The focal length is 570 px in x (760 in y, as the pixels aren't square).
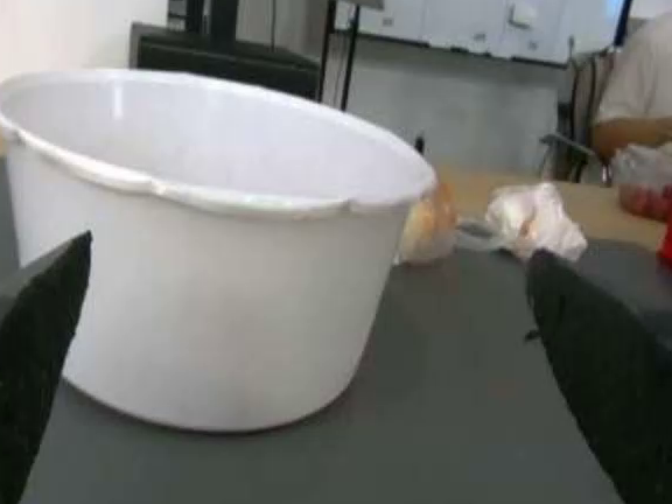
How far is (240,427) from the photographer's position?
0.800ft

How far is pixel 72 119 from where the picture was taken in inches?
12.57

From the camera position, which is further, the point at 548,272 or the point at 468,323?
the point at 468,323

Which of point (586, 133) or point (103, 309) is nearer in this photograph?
point (103, 309)

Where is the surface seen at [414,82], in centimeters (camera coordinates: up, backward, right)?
(69.8, -320.6, 41.9)

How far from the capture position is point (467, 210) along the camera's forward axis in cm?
64.6

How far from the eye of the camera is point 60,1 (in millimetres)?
648

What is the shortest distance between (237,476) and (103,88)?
0.696 ft

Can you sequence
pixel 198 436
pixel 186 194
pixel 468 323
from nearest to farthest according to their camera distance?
1. pixel 186 194
2. pixel 198 436
3. pixel 468 323

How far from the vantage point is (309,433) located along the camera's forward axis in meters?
0.266

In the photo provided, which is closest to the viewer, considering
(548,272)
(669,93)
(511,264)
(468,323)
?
(548,272)

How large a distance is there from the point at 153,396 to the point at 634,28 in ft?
11.942

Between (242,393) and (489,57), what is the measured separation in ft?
10.301

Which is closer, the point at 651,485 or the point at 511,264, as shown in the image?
the point at 651,485

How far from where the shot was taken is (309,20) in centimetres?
282.9

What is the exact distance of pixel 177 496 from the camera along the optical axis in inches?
8.43

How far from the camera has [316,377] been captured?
0.256 metres

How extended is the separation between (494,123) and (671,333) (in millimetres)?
3478

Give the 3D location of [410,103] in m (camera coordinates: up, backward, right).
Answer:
(0.618, -3.235, 0.398)

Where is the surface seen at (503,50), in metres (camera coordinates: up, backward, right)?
(0.791, -3.123, 0.864)

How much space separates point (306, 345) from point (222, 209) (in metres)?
0.068

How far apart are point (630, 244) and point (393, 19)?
2.364 metres

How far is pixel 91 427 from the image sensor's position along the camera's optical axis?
232 mm
